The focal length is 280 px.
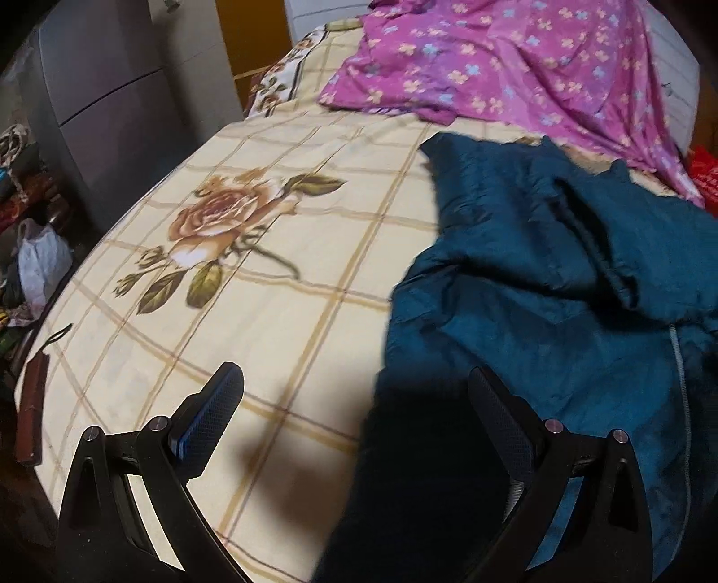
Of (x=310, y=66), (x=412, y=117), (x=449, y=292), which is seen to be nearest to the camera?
(x=449, y=292)

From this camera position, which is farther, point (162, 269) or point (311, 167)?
point (311, 167)

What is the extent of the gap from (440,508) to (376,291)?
15.3 centimetres

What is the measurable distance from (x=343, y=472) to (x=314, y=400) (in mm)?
48

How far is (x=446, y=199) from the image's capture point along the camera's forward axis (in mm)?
221

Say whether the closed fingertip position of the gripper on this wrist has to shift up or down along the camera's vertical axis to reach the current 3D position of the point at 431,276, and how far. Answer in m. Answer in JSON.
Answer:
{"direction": "up", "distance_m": 0.046}

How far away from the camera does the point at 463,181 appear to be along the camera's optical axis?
212mm

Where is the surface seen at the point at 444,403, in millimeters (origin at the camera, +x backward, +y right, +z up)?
(-125, 44, -55)

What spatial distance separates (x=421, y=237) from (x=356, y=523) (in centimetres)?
22.1

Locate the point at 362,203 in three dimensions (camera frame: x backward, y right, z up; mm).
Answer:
(-283, 7, 96)

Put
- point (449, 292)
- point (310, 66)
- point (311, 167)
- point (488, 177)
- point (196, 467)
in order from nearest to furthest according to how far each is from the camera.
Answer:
point (196, 467), point (449, 292), point (488, 177), point (311, 167), point (310, 66)

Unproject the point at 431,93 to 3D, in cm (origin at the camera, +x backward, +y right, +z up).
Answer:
(-46.4, 16.3, 42.9)

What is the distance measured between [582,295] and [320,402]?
19.7 cm

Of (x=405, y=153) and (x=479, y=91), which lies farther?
(x=479, y=91)

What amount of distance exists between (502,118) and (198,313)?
0.699m

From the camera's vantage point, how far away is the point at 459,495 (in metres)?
0.096

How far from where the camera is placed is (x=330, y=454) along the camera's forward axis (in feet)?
0.453

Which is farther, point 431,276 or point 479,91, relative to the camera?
point 479,91

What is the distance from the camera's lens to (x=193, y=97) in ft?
3.335

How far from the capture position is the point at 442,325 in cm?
15.4

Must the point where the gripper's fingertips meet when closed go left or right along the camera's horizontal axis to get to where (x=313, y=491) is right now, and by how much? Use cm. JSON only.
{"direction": "left", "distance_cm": 2.3}

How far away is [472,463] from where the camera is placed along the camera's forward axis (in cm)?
10.5

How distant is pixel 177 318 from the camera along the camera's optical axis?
0.697 feet

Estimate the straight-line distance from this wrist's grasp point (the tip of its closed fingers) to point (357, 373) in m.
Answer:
0.041

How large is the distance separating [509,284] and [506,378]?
0.225 ft

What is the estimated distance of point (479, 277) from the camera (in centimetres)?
17.7

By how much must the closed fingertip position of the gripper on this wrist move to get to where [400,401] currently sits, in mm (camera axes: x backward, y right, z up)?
(1, 22, -19)
